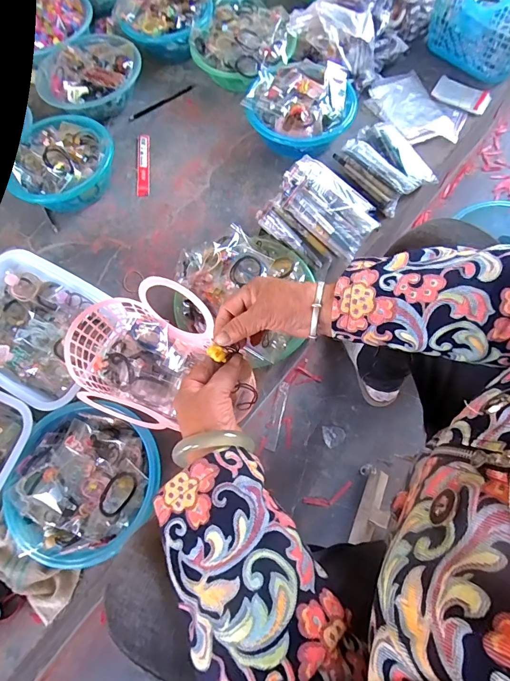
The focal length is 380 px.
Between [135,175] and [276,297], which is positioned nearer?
[276,297]

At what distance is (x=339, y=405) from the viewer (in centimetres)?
82.7

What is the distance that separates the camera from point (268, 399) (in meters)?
0.840

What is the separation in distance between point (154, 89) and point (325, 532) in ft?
3.646

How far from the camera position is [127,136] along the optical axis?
34.90 inches

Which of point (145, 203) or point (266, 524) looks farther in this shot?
point (145, 203)

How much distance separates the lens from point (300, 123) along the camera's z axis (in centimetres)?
77.3

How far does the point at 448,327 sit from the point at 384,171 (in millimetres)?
521

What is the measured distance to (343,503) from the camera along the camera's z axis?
2.456 ft

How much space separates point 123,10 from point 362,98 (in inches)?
24.84

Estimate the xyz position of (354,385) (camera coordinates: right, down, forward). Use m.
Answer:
(0.221, 0.100, 0.837)

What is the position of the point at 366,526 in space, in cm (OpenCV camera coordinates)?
(21.0, 35.0, 70.8)

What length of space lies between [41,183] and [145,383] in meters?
0.493

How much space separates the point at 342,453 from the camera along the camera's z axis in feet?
2.578

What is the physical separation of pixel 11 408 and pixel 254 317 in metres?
0.463

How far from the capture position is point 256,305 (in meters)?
0.371

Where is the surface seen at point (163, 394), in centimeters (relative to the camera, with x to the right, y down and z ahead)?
(-13.5, 8.0, 55.7)

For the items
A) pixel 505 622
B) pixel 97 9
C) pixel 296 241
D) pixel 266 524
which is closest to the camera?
pixel 505 622

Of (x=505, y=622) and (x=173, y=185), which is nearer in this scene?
(x=505, y=622)

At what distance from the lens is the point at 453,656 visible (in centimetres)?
16.8

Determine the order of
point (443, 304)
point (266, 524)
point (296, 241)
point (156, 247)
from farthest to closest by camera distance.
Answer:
point (156, 247) → point (296, 241) → point (443, 304) → point (266, 524)

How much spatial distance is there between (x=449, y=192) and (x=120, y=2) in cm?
96.7

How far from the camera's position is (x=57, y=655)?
683 mm
